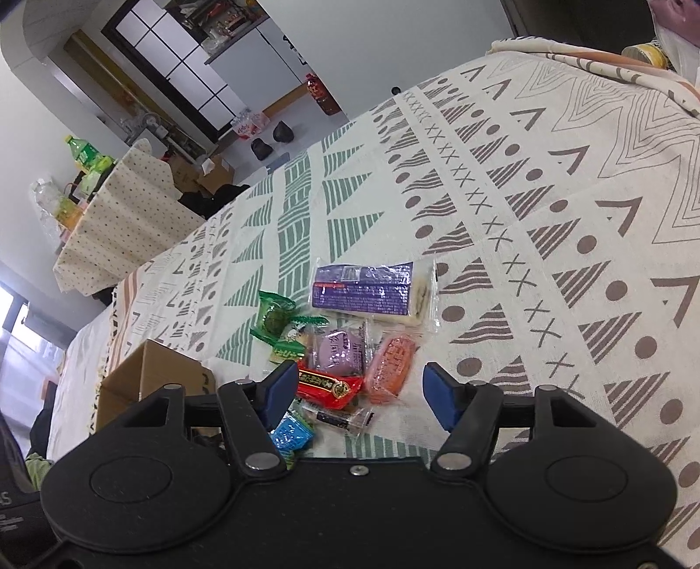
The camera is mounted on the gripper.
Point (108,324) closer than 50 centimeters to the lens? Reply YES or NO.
NO
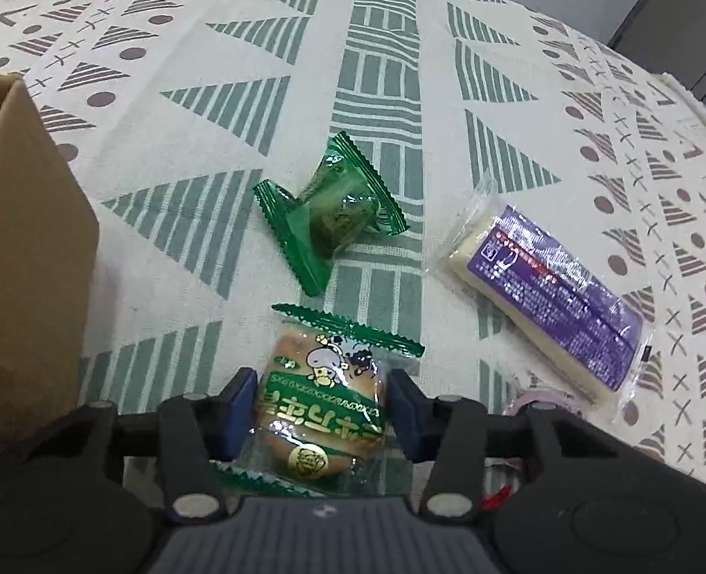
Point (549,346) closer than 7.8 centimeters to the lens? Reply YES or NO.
NO
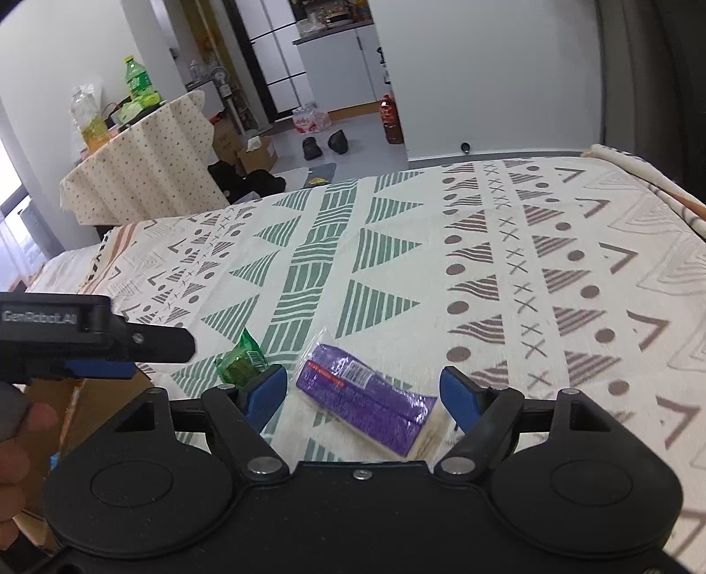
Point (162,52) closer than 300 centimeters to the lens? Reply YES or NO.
YES
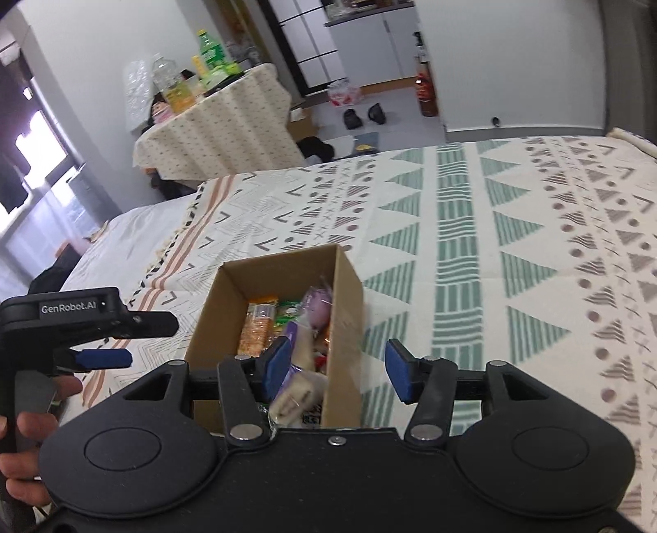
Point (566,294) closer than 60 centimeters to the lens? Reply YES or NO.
YES
